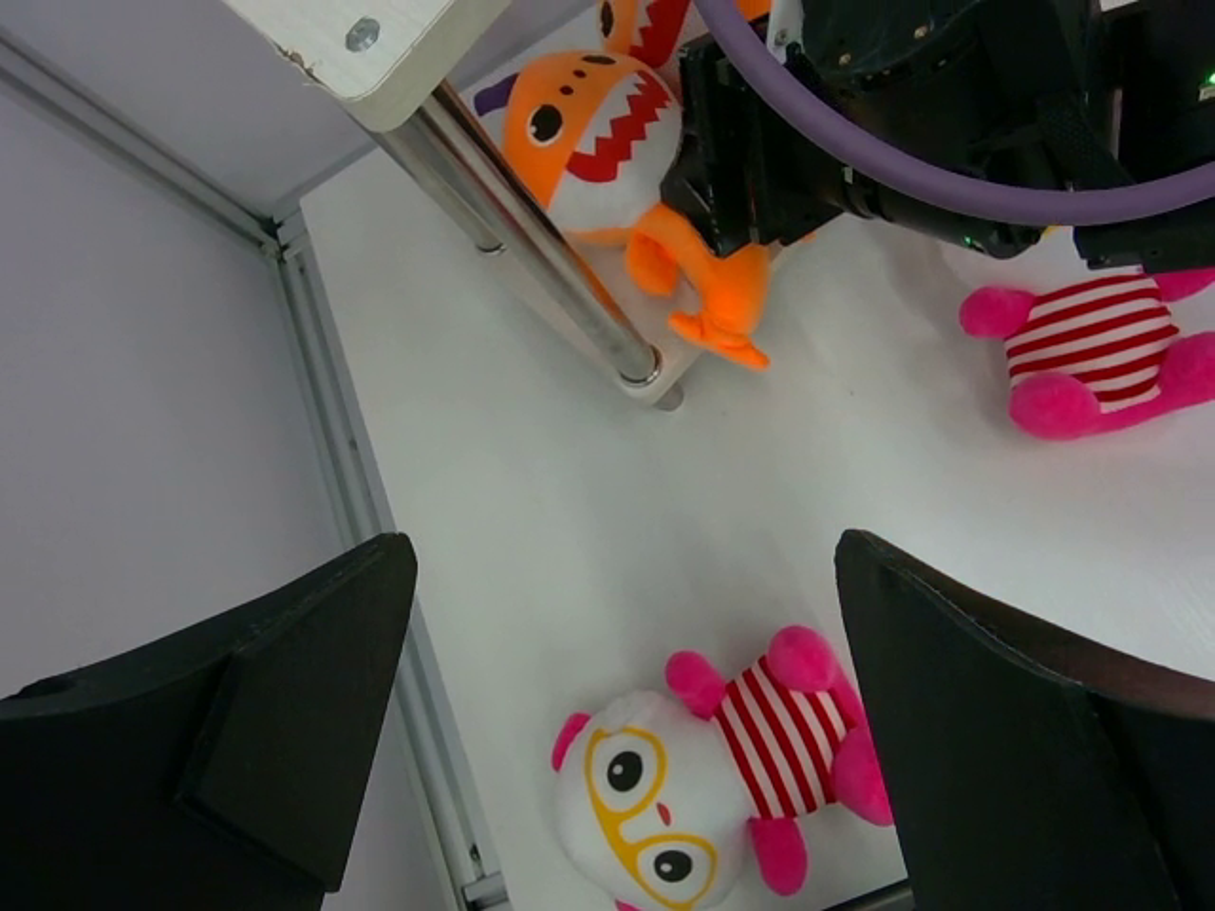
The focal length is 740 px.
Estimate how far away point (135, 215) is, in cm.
59.3
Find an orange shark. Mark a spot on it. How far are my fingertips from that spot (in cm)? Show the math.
Where the fingertips would meet: at (622, 552), depth ≈ 14.9 cm
Orange shark: at (593, 118), depth ≈ 41.2 cm
Ahead = object depth − fingertip depth = 41.2 − 14.9 = 26.3 cm
Right of the fingertips ≈ -1.4 cm
Down from the fingertips ≈ -20.8 cm
Straight-line distance = √(ahead² + right² + down²) = √(26.3² + (-1.4)² + (-20.8)²) = 33.6 cm
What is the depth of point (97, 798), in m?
0.063
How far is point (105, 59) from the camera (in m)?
0.565
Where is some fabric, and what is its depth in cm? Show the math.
Pixel: (783, 735)
Edge pixels: (755, 665), (816, 808)
Size in pixels = √((816 − 755)² + (808 − 665)²) = 155 px
Actual size ≈ 8.0 cm
Depth = focal length × actual size / size in pixels = 740 × 8.0 / 155 = 38.2 cm
